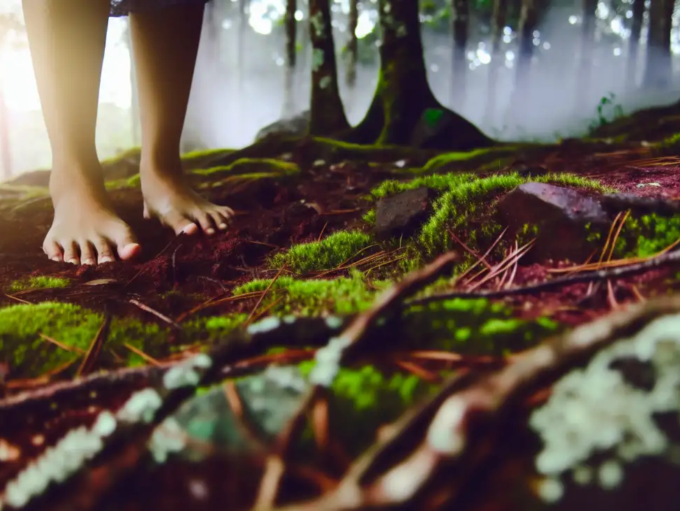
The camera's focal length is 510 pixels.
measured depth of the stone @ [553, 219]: 524 millimetres
